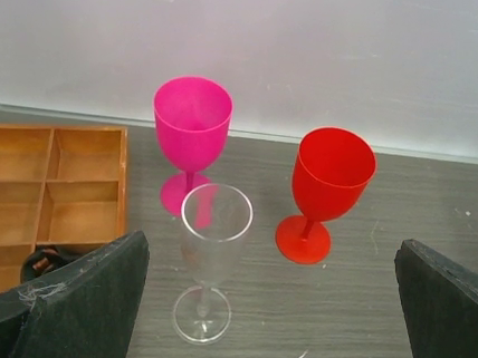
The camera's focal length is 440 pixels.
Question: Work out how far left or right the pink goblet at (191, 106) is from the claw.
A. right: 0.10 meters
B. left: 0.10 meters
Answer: B

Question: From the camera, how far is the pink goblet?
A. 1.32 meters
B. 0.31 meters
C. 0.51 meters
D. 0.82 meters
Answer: C

